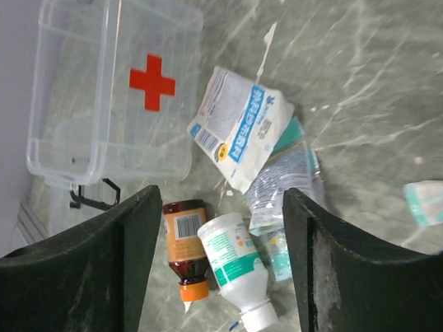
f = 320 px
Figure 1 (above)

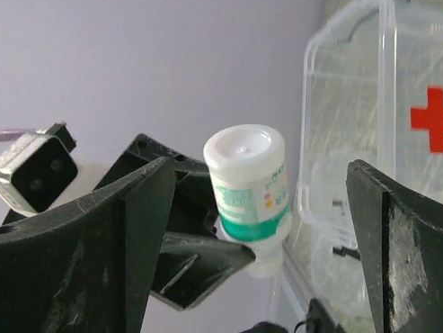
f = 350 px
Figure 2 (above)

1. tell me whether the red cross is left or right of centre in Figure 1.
Left.
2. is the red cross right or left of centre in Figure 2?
Right.
